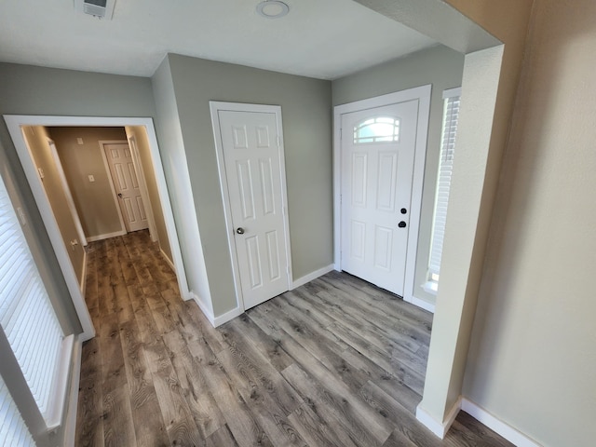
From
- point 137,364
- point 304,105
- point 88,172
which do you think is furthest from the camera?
point 88,172

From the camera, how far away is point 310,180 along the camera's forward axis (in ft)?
9.40

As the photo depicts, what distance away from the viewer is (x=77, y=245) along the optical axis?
3947 millimetres

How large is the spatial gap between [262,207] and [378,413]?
1.89 meters

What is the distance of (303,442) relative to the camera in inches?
56.6

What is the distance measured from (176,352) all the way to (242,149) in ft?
6.19

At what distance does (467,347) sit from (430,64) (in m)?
2.07

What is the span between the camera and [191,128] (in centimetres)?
198

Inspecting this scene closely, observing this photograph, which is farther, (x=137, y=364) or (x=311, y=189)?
(x=311, y=189)

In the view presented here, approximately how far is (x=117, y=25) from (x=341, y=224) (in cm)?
261

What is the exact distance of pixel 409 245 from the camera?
2471 mm

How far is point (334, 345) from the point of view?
6.98ft

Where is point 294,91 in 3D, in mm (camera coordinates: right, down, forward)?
(-33, -1340, 2516)

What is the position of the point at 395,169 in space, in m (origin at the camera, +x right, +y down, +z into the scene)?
(0.95, -0.52, 2.41)

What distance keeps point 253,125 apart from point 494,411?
267cm

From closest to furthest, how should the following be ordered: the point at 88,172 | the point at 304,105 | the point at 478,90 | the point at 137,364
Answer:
the point at 478,90, the point at 137,364, the point at 304,105, the point at 88,172

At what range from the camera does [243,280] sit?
8.41 ft

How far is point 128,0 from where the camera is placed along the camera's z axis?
117 centimetres

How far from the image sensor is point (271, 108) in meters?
2.37

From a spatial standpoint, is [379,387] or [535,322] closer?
[535,322]

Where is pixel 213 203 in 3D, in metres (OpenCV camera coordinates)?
(-0.75, -0.18, 2.21)

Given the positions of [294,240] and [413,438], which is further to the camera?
[294,240]

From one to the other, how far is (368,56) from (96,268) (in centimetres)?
465
